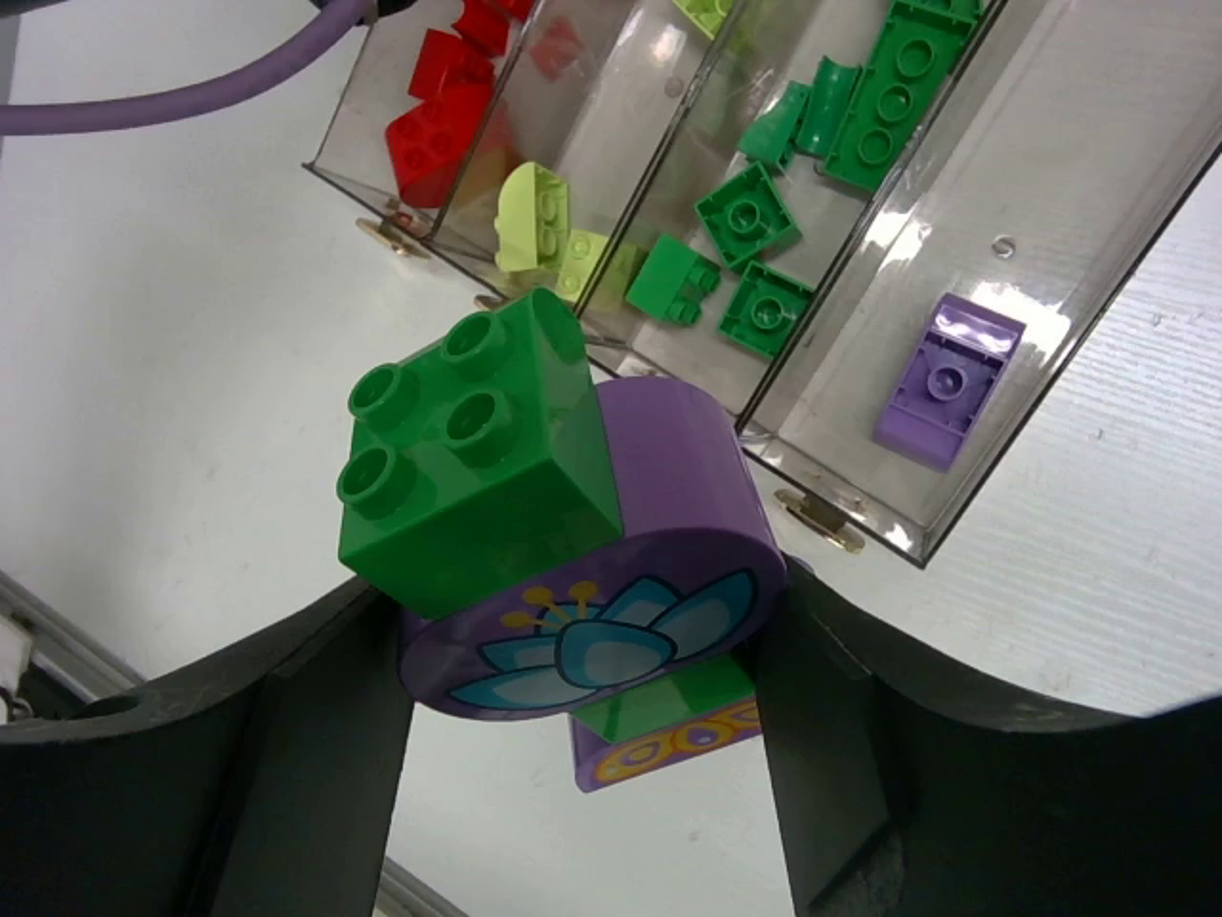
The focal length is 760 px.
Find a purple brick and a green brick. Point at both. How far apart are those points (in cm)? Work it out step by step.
Purple brick: pixel (969, 342), depth ≈ 27.0 cm
Green brick: pixel (478, 482), depth ≈ 9.2 cm
Gap in the image plane ≈ 15.1 cm
Depth gap = 27.0 - 9.2 = 17.8 cm
Distance = √(gap in the image plane² + depth gap²) = √(15.1² + 17.8²) = 23.3 cm
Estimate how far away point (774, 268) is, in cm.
32.2
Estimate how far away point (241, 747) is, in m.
0.075
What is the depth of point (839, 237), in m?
0.312
